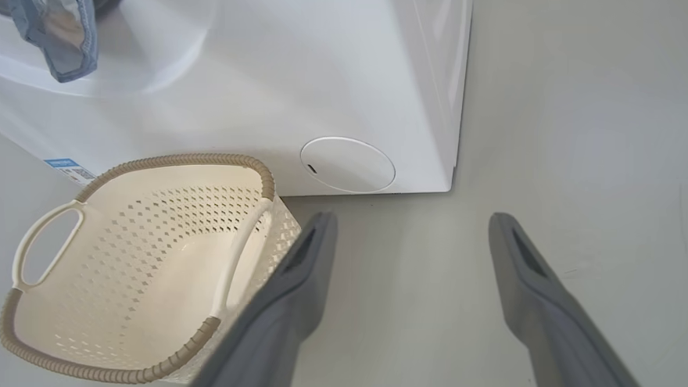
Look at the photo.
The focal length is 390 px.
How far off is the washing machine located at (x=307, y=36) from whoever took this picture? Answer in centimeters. 29.3 cm from the camera.
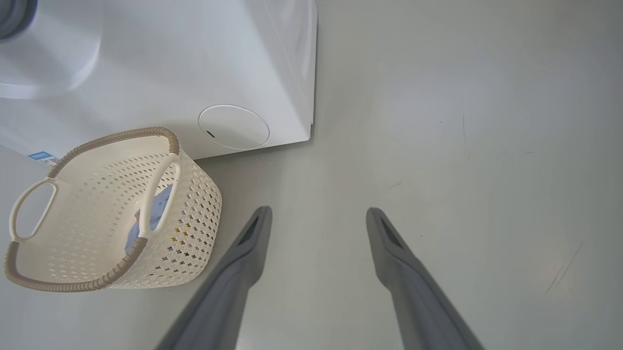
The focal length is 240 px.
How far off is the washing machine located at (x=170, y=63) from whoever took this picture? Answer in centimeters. 27.6 cm from the camera.
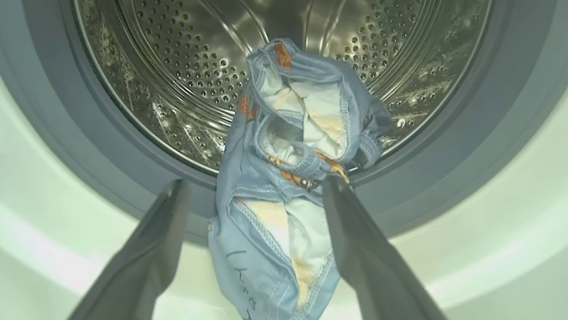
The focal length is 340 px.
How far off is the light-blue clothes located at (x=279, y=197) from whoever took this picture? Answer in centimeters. 26.3 cm from the camera.
